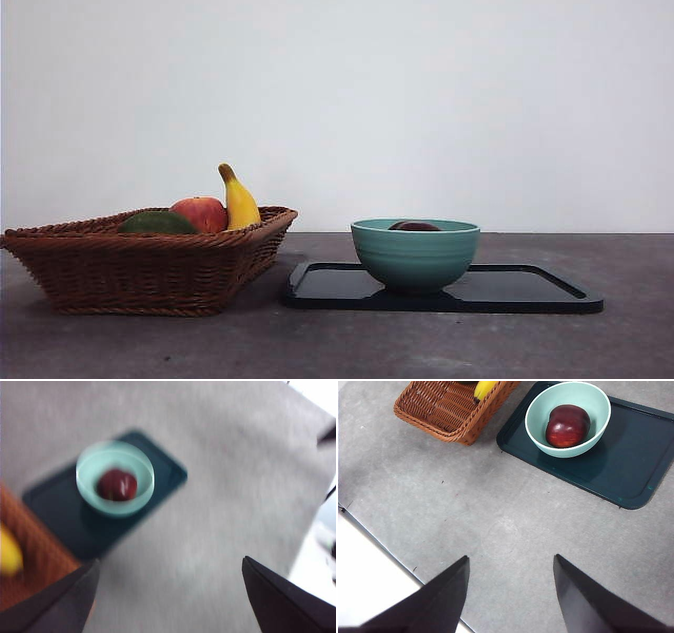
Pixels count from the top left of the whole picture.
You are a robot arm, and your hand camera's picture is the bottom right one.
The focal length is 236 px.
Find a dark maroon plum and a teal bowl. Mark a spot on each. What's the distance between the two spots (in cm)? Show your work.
Dark maroon plum: pixel (567, 425), depth ≈ 33.6 cm
Teal bowl: pixel (589, 401), depth ≈ 35.6 cm
Difference across the image ≈ 5.7 cm
Depth difference = 35.6 - 33.6 = 2.0 cm
Distance = √(difference across the image² + depth difference²) = √(5.7² + 2.0²) = 6.0 cm
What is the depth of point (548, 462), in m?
0.386
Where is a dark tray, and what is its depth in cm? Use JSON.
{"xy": [632, 459], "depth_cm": 34.6}
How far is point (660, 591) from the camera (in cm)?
28.2
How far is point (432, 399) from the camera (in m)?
0.498
